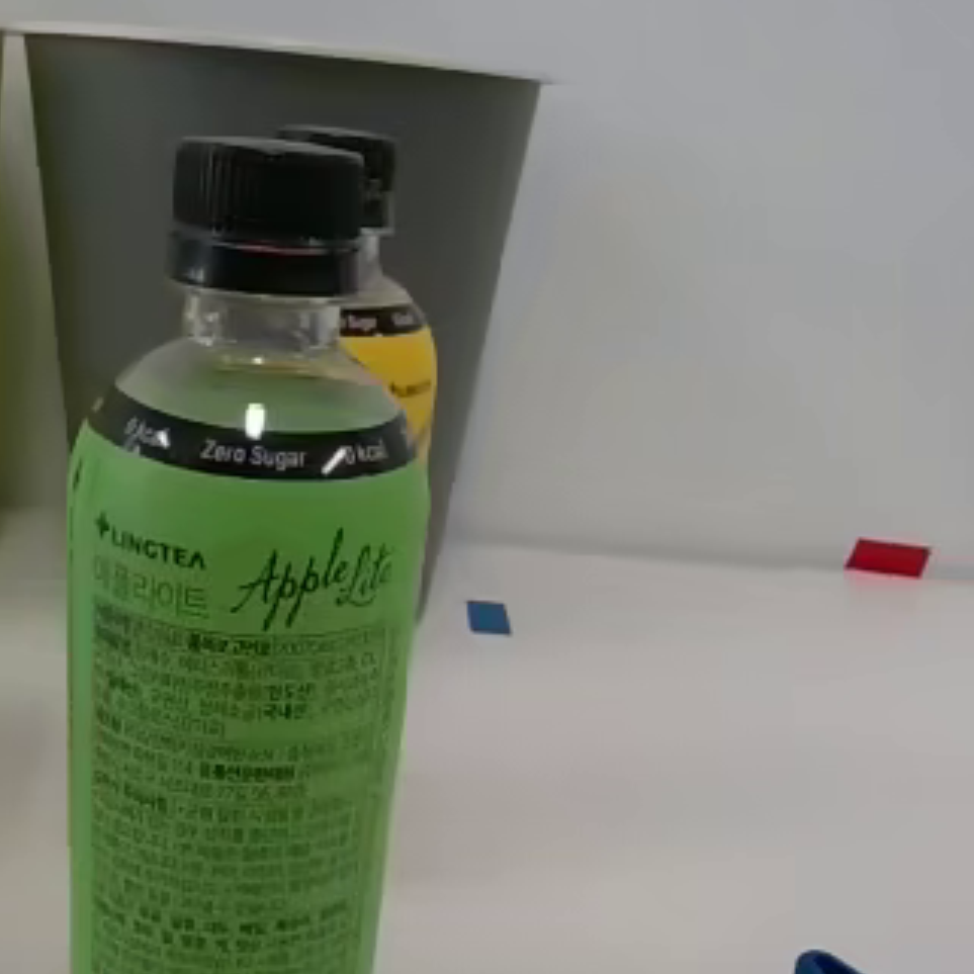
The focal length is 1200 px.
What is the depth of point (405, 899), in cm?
35.9
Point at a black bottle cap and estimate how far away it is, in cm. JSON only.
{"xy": [250, 216], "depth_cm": 17.5}
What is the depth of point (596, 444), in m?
0.633
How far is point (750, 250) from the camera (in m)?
0.585
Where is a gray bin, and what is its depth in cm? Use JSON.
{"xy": [107, 128], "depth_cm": 39.8}
